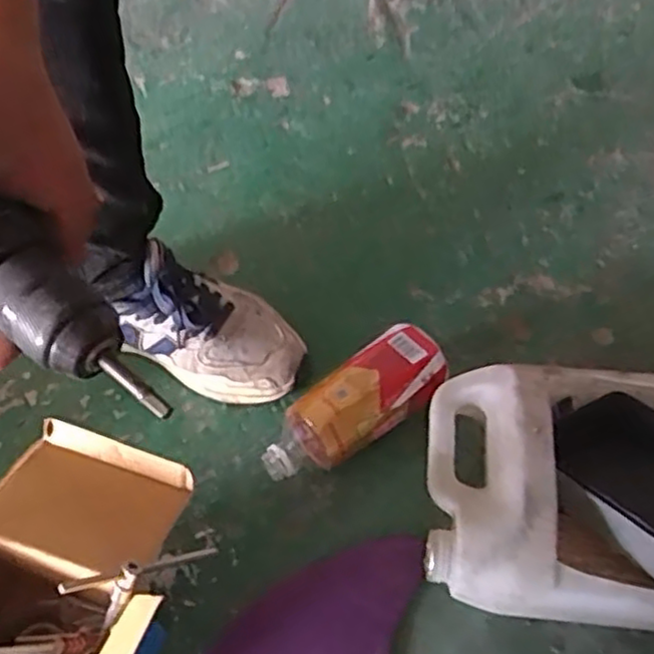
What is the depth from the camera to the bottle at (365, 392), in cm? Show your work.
Edges: (268, 472), (437, 343)
Real span parallel to the image plane ~ 18.6 cm
Span in the image = sqrt((437 - 268)**2 + (472 - 343)**2) = 213 px
Focal length ~ 710 px
Depth = focal length * real span / span in the image = 710 * 18.6 / 213 = 62.0 cm
